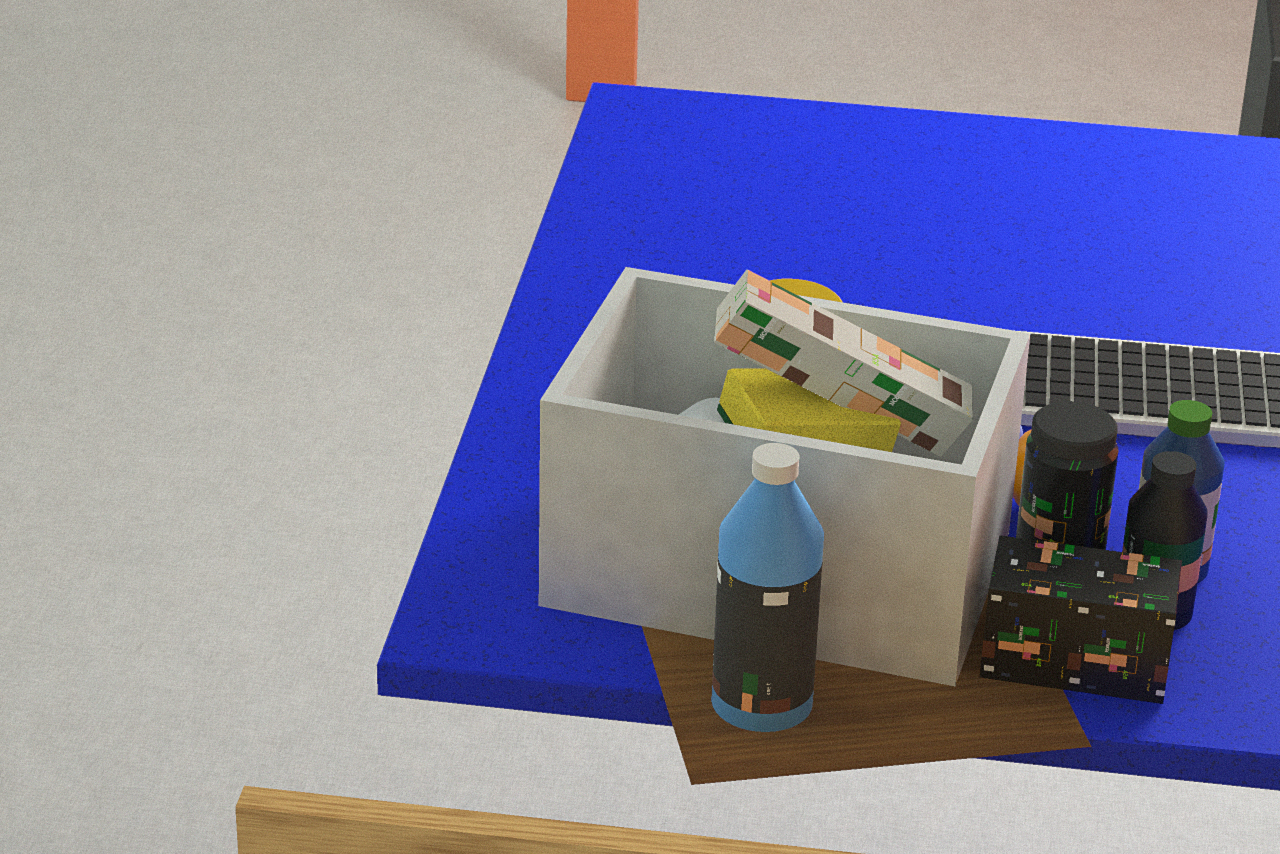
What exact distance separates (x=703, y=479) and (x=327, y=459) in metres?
1.902

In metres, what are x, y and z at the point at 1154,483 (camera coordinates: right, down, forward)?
(0.356, 0.039, 2.044)

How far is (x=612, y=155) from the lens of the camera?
2.704m

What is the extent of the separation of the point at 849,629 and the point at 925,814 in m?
1.273

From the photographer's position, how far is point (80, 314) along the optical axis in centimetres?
415.2

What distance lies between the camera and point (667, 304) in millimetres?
2157

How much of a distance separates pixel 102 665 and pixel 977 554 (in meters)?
1.682

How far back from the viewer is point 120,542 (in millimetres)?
3667

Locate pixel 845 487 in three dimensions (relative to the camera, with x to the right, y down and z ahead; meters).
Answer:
(0.137, 0.040, 1.965)

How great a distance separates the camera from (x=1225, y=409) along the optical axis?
7.582 feet

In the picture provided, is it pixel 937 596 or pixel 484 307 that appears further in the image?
pixel 484 307

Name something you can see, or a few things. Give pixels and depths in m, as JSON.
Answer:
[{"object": "bottle", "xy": [767, 599], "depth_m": 1.915}, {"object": "jar", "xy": [1069, 475], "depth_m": 2.032}]

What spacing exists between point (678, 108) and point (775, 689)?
38.00 inches

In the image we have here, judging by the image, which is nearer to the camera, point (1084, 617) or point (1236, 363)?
point (1084, 617)

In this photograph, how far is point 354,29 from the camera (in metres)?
5.006

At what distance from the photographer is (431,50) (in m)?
4.941

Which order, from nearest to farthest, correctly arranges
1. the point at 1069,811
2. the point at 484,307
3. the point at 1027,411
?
1. the point at 1027,411
2. the point at 1069,811
3. the point at 484,307

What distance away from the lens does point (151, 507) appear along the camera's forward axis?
147.09 inches
